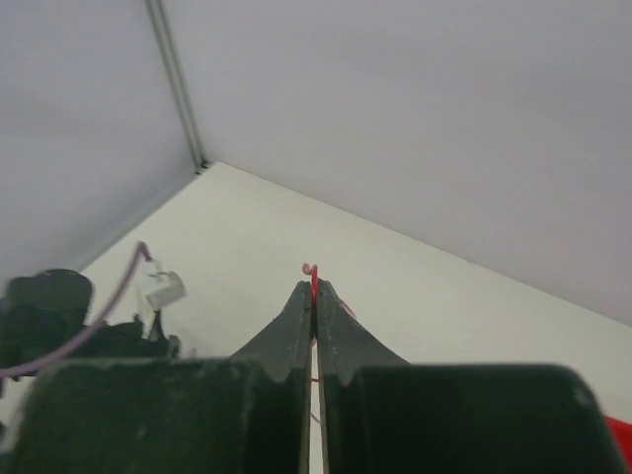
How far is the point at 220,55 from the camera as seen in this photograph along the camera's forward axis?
0.804 m

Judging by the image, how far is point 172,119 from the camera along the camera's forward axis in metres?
0.959

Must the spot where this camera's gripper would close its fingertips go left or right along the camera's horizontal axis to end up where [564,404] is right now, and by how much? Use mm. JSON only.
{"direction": "right", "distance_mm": 22}

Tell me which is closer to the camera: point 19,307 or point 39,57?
point 19,307

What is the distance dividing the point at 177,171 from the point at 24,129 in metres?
0.394

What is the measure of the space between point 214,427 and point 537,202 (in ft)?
2.412

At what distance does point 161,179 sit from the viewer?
3.310 feet

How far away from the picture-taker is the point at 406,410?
0.031m

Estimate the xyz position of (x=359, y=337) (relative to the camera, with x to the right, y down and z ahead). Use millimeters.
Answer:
(10, 22, 90)

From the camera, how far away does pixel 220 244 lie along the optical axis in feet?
2.817

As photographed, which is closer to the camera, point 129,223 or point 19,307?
point 19,307

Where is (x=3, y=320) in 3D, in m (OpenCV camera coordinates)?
(-0.291, 0.072, 0.354)

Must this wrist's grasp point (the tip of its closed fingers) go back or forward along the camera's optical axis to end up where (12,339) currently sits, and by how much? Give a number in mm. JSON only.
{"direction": "forward", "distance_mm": 210}

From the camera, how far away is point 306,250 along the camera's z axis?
0.844 m

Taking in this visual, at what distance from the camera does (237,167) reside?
3.397ft

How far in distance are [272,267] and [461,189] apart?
40.6cm

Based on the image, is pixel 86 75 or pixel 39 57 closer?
pixel 39 57

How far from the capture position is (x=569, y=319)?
720 millimetres

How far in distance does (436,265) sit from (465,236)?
84 mm

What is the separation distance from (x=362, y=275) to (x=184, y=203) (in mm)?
477

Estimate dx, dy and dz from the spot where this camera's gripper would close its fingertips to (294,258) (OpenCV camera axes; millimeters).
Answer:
(-47, 17, 680)

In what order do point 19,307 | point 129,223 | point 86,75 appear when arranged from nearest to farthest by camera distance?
point 19,307 → point 86,75 → point 129,223

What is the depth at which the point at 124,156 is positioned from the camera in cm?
88.3

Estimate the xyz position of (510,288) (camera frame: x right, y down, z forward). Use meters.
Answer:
(0.387, 0.093, 0.769)

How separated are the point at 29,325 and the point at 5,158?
47.6 centimetres

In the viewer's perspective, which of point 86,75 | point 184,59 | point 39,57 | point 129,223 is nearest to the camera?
point 39,57

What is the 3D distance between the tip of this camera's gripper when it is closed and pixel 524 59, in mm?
542
